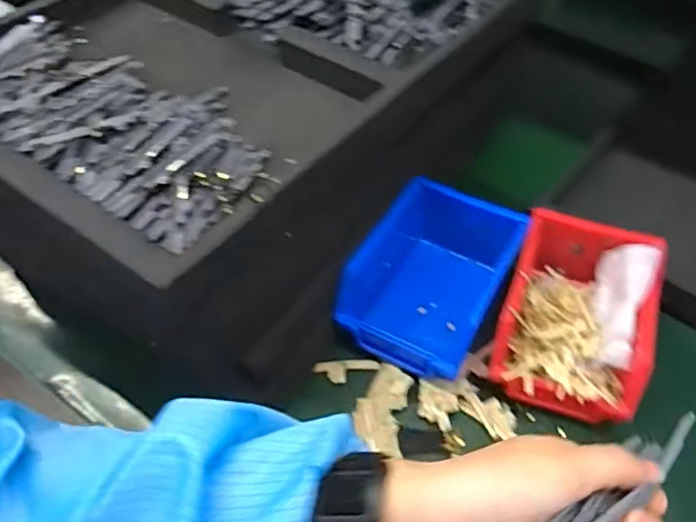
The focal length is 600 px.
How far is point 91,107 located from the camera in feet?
1.404

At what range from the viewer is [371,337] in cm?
46.0

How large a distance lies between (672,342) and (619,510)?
0.246 metres

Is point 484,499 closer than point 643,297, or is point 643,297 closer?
point 484,499

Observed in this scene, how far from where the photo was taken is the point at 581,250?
47.5 cm

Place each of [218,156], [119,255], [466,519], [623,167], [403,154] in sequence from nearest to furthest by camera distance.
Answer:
[466,519] → [119,255] → [218,156] → [403,154] → [623,167]

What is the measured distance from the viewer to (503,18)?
1.588ft

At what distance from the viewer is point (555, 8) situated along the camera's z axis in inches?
35.37

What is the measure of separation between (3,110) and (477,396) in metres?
0.386

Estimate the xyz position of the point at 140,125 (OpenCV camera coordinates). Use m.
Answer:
(-0.130, -0.086, 0.411)

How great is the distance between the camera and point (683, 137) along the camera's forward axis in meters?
0.604

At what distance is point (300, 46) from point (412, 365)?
25.3 cm

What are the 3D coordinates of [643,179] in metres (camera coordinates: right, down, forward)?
(0.297, -0.082, 0.565)

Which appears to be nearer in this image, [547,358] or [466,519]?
[466,519]

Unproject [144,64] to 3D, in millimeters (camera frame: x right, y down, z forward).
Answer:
(-146, -145, 472)

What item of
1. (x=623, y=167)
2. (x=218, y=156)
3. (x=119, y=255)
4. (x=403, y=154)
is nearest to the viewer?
(x=119, y=255)

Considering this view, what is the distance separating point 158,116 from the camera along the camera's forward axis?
41.8 centimetres

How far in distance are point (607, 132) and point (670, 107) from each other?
104 mm

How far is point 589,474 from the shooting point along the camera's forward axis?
10.22 inches

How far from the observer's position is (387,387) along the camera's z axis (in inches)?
17.95

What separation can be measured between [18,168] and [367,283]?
0.787ft

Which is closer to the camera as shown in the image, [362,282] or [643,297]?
[643,297]

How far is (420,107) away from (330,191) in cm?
11.0
